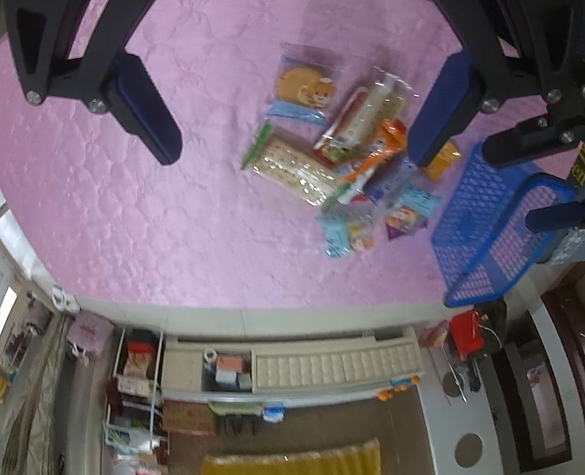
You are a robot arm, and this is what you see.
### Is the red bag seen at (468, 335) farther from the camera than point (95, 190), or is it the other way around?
red bag seen at (468, 335)

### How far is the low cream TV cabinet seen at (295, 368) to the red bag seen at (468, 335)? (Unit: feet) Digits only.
4.1

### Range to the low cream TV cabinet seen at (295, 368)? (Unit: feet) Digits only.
4.8

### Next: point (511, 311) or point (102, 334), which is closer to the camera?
point (102, 334)

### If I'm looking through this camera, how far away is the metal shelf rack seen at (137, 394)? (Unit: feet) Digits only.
3.8

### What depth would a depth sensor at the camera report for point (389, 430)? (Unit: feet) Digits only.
4.7

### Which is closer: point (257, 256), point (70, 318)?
point (257, 256)

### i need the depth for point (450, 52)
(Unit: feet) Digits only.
0.7

